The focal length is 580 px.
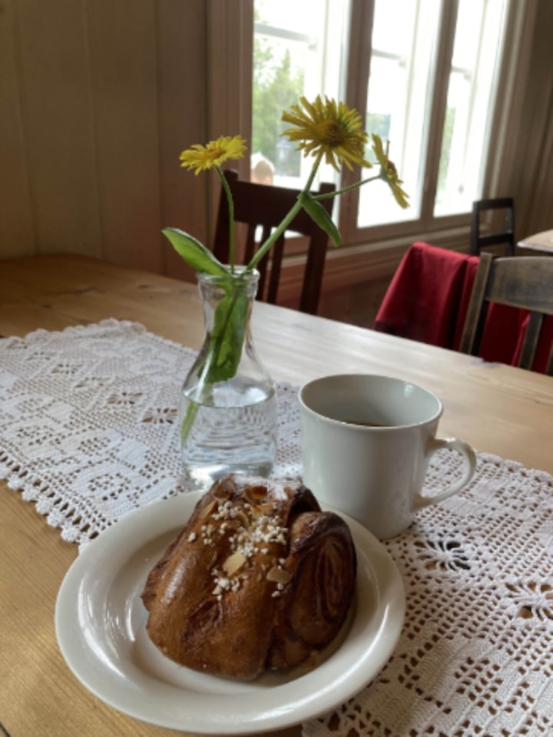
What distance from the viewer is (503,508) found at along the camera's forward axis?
470 millimetres

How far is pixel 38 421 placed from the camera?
59 cm

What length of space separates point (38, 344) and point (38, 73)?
2.45 feet

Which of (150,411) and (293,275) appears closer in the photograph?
(150,411)

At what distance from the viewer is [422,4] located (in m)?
2.12

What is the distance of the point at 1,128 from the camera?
1207 millimetres

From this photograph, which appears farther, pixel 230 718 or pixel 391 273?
pixel 391 273

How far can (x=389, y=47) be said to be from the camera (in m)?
2.06

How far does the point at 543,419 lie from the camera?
2.06 ft

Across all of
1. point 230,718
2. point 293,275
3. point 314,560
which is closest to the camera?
point 230,718

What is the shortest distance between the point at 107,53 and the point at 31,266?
0.52 meters

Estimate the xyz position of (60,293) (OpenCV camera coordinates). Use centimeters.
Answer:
(-38, -13, 103)

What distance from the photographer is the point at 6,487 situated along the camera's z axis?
483 millimetres

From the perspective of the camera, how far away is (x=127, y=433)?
58cm

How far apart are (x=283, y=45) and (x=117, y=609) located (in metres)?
1.77

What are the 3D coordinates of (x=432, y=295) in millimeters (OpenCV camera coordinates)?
(421, -198, 1574)

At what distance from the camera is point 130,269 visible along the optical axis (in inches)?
47.4

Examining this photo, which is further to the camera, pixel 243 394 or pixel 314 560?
pixel 243 394

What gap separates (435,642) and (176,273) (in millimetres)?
1409

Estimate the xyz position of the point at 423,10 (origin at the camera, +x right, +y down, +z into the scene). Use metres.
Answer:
(0.54, -1.31, 2.14)

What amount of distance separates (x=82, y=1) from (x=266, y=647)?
1369 millimetres

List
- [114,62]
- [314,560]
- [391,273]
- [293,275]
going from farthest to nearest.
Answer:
1. [391,273]
2. [293,275]
3. [114,62]
4. [314,560]

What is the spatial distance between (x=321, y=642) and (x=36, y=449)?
35 cm
